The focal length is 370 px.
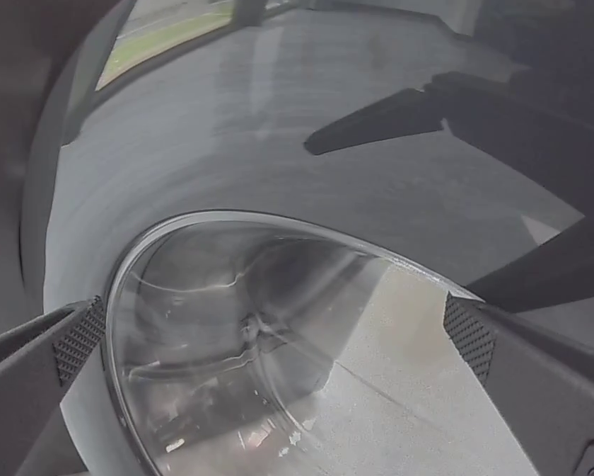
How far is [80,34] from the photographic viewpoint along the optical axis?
0.185 meters

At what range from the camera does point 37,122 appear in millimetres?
203

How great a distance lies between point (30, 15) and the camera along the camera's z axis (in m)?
0.159

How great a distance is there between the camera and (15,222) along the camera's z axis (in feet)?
0.768
